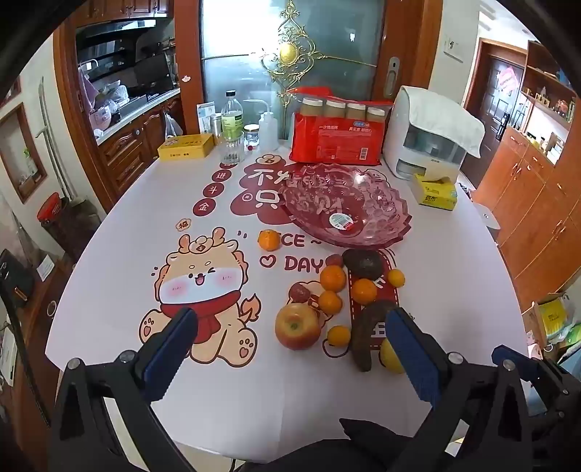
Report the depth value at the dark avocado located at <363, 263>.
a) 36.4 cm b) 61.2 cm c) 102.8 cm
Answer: a) 36.4 cm
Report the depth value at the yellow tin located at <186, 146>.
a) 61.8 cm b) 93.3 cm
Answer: a) 61.8 cm
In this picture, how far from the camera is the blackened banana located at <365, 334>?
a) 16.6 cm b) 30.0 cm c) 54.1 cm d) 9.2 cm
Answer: b) 30.0 cm
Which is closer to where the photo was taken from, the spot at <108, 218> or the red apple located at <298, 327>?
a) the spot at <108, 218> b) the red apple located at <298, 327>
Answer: b) the red apple located at <298, 327>
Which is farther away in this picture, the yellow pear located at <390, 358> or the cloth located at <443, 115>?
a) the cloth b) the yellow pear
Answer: a) the cloth
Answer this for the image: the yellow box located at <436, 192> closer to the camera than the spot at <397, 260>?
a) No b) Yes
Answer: a) No
